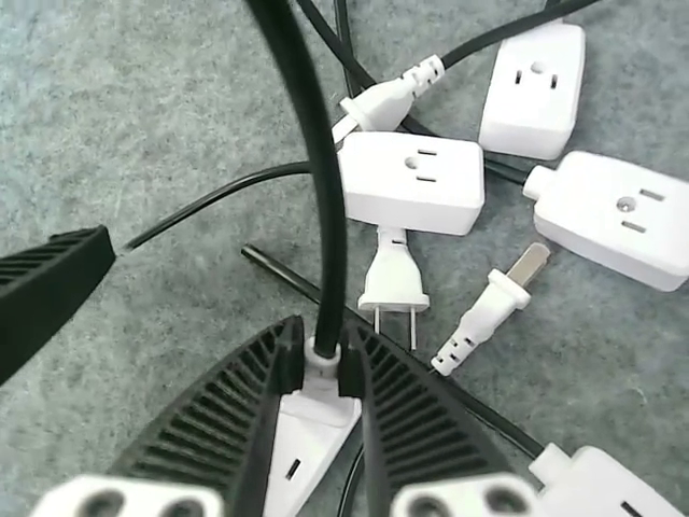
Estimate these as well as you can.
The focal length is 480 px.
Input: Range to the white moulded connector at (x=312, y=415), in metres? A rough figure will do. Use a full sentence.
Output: Along the camera's viewing axis, the white moulded connector at (x=312, y=415) is 0.15 metres out.
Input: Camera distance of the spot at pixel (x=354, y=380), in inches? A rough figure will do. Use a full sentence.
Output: Seen from the camera, the spot at pixel (x=354, y=380) lies at a depth of 5 inches.
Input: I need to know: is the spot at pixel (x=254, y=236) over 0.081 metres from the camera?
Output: Yep
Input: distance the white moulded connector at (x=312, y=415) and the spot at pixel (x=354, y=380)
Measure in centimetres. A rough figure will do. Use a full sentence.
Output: The straight-line distance between the white moulded connector at (x=312, y=415) and the spot at pixel (x=354, y=380) is 4 centimetres.
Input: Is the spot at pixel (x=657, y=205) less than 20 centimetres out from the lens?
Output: Yep
